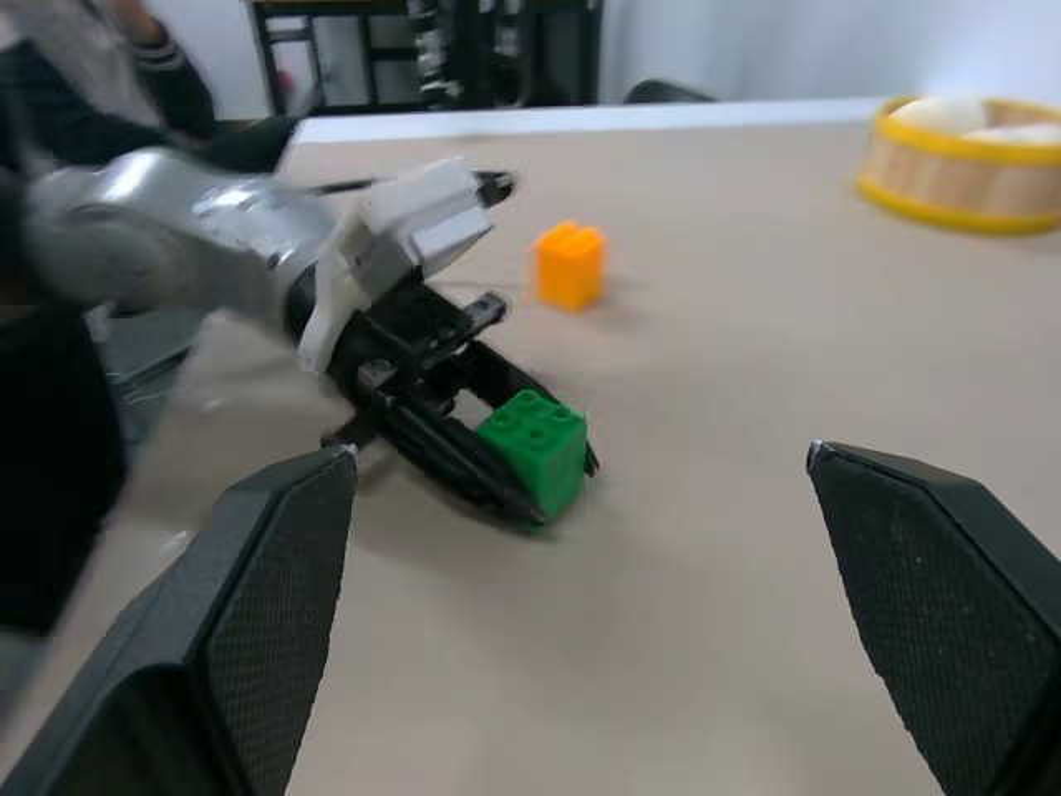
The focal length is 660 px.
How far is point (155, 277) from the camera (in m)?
0.268
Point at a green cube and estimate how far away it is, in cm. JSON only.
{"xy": [536, 431], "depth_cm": 23.1}
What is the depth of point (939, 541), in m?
0.072
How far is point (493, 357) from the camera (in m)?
0.278
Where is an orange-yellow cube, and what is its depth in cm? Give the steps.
Position in the image: (569, 252)
Edges: (569, 221), (569, 309)
Size in pixels = 309 - 221 = 88 px
Actual size ≈ 5.0 cm
Depth = focal length * actual size / size in pixels = 660 * 5.0 / 88 = 37.5 cm
